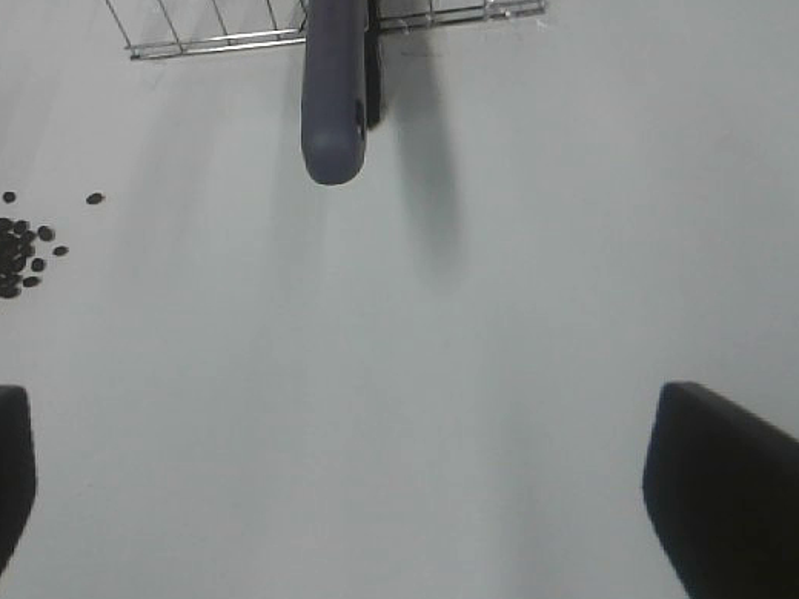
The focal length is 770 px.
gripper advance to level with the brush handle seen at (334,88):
24 cm
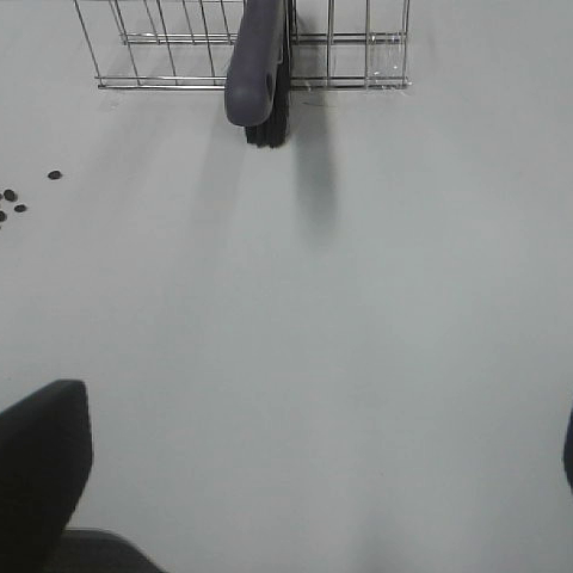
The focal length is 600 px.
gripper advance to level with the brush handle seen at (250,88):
26 cm
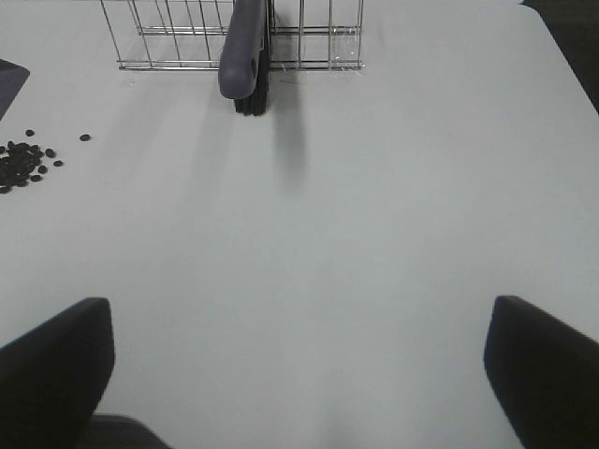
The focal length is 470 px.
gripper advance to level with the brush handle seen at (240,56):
28 cm
